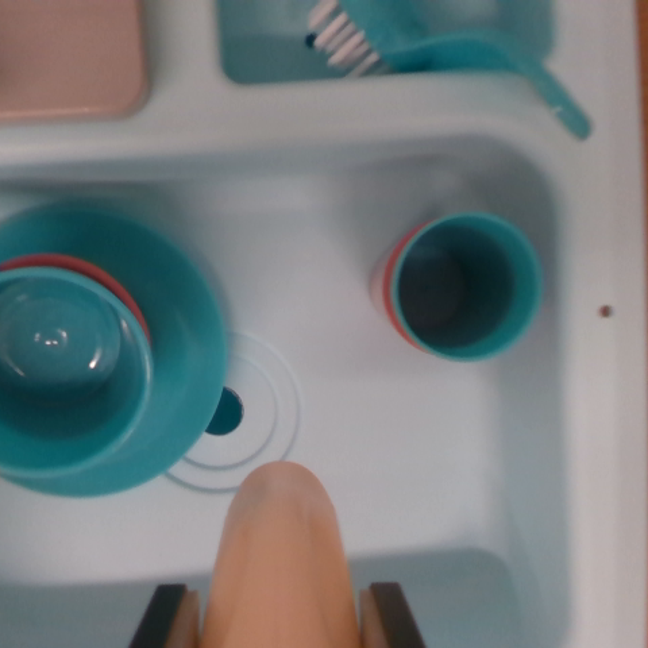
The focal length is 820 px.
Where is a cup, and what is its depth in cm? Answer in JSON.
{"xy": [458, 286], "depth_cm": 27.8}
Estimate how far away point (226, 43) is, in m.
0.258
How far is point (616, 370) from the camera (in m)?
0.242
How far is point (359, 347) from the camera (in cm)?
29.6
